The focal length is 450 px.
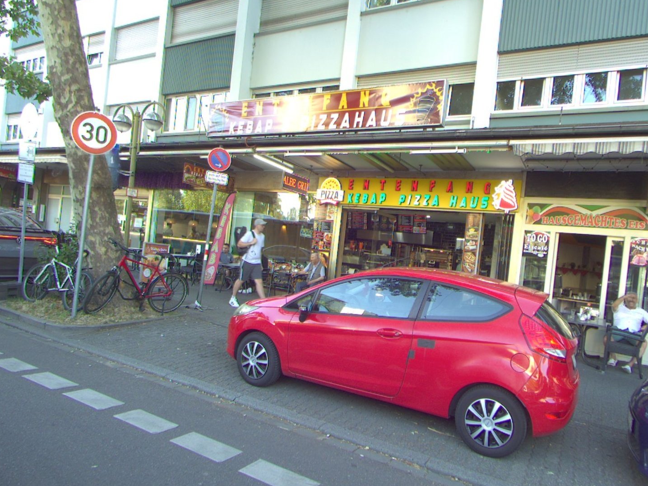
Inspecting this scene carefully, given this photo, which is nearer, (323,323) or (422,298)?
(422,298)

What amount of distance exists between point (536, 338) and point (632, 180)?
241 inches

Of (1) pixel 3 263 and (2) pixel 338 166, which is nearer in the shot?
(1) pixel 3 263

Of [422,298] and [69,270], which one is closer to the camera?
[422,298]

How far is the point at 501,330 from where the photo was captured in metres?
3.72

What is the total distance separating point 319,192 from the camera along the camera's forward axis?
11559mm

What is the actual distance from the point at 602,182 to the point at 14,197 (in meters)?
23.5

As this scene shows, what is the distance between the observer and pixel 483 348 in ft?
12.2

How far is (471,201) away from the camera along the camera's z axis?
941 cm

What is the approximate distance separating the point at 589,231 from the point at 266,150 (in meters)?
6.75

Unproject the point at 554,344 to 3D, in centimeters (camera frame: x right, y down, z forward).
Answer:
(195, 82, 362)

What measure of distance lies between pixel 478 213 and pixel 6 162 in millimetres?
16135

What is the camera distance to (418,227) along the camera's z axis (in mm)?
13651

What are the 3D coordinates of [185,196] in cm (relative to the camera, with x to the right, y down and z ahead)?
(-534, -174, 1772)

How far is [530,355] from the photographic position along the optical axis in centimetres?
353

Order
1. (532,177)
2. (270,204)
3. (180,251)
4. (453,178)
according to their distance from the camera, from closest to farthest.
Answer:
(532,177)
(453,178)
(270,204)
(180,251)

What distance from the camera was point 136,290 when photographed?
299 inches

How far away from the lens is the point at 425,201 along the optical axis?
1004cm

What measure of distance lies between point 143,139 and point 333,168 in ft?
18.1

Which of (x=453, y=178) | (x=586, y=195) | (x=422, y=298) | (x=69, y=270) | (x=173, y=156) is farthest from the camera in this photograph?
(x=173, y=156)

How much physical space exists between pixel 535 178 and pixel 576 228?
4.13ft

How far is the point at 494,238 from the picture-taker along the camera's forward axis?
12650 mm

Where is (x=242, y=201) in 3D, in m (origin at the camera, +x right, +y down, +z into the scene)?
(-2.43, -1.19, 13.57)
